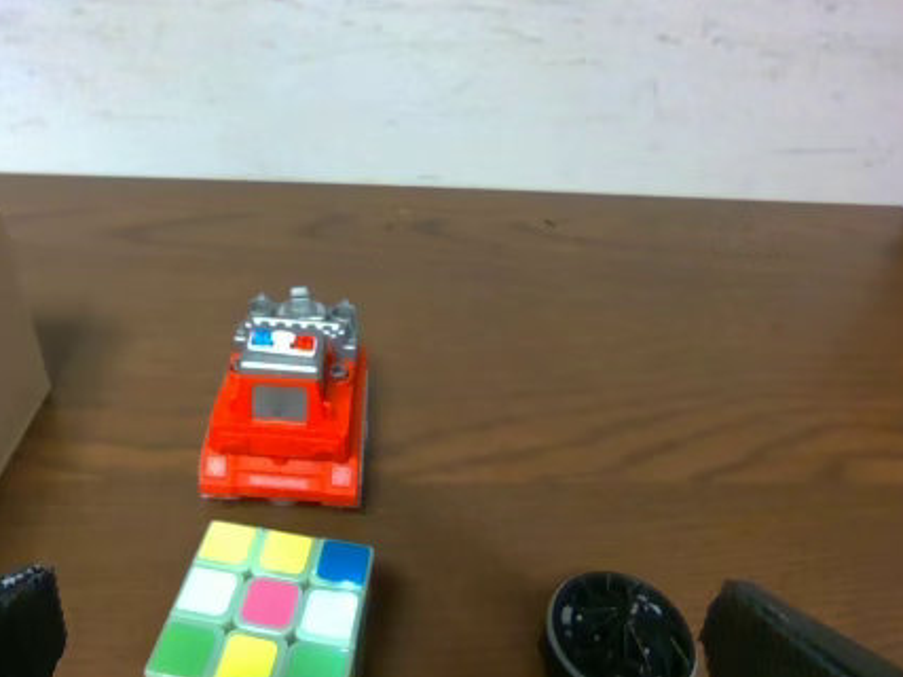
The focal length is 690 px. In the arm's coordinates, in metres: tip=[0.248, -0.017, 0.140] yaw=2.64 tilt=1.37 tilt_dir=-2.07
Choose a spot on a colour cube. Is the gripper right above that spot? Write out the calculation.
Colour cube: at (261, 637)
Going straight down, the gripper lands: below the image
Error right in the image ≈ -0.033 m
Error up in the image ≈ 0.057 m
Image right, in the arm's axes = (cos(yaw), sin(yaw)) = (cos(2.64), sin(2.64)) = (-0.877, 0.481)
Image up, in the arm's axes = (-sin(yaw), cos(yaw)) = (-0.481, -0.877)
Move = error right × image right + error up × image up = -0.033 × (-0.877, 0.481) + 0.057 × (-0.481, -0.877) = (0.002, -0.066) m
Goal = tip + move = (0.248, -0.017) + (0.002, -0.066) = (0.250, -0.083) m
Length of the move = √(0.002² + (-0.066)²) = 0.066 m
Lined up (within 0.02 m)? 0.066 ≥ 0.02, so no
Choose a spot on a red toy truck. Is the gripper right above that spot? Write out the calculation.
Red toy truck: at (288, 405)
Going straight down, the gripper lands: below the image
Error right in the image ≈ -0.037 m
Error up in the image ≈ 0.165 m
Image right, in the arm's axes = (cos(yaw), sin(yaw)) = (cos(2.64), sin(2.64)) = (-0.877, 0.481)
Image up, in the arm's axes = (-sin(yaw), cos(yaw)) = (-0.481, -0.877)
Move = error right × image right + error up × image up = -0.037 × (-0.877, 0.481) + 0.165 × (-0.481, -0.877) = (-0.047, -0.163) m
Goal = tip + move = (0.248, -0.017) + (-0.047, -0.163) = (0.201, -0.180) m
Length of the move = √((-0.047)² + (-0.163)²) = 0.170 m
Lined up (within 0.02 m)? 0.170 ≥ 0.02, so no
